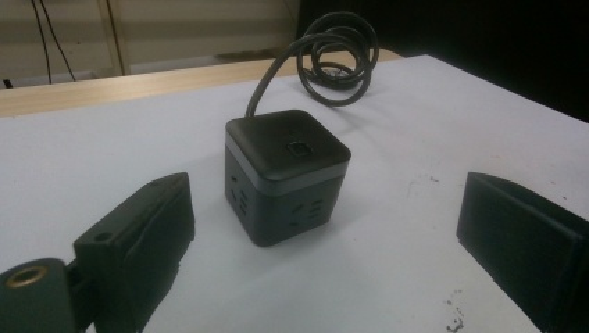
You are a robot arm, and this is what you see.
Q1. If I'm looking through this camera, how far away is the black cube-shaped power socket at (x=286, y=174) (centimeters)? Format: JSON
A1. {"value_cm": 15.3}

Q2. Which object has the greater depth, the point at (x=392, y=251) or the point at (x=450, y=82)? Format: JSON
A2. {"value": "point at (x=450, y=82)"}

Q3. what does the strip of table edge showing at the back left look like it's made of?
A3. light-coloured wood

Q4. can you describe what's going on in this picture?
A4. a black cube-shaped power socket sits on a white tabletop, with its black cord looped up behind it. two dark gripper fingers reach in from the left and right, spread apart on either side of the cube. the background is dim, with a pale surface at the left and a dark area at the right.

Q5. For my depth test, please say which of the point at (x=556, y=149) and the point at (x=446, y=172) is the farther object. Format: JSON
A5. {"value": "point at (x=556, y=149)"}

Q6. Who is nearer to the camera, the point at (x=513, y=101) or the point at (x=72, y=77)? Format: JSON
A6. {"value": "point at (x=513, y=101)"}

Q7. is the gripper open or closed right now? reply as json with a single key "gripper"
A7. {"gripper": "open"}

